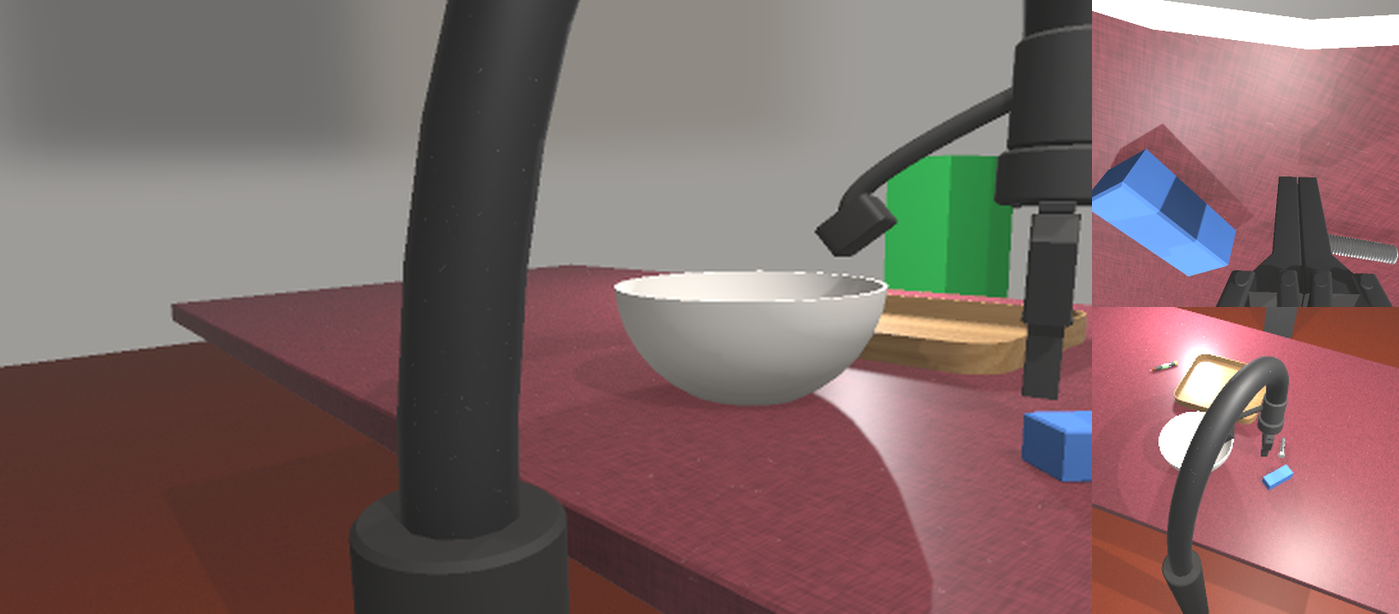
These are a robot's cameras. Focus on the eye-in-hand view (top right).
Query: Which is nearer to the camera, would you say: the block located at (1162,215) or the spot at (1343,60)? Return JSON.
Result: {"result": "spot at (1343,60)"}
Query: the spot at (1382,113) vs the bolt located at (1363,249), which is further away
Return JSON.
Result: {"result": "bolt located at (1363,249)"}
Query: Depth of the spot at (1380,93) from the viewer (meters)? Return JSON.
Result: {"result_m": 0.114}
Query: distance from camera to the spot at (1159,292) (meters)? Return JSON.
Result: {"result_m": 0.274}
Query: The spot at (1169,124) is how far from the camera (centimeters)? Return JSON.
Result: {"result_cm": 14.5}
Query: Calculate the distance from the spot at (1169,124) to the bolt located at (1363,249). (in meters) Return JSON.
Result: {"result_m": 0.134}
